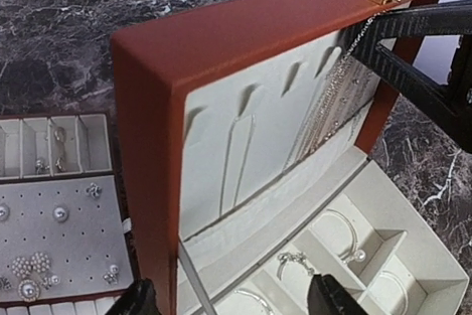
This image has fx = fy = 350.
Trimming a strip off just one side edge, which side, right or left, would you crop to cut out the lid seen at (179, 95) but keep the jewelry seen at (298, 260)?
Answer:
left
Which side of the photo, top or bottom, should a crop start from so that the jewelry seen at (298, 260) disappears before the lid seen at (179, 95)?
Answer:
bottom
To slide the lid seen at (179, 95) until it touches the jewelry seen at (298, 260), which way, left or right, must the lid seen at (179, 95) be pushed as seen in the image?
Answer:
right
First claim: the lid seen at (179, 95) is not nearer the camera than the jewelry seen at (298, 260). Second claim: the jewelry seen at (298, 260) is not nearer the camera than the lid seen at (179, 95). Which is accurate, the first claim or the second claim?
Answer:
the second claim
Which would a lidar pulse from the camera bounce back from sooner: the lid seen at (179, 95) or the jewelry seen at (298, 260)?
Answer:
the lid
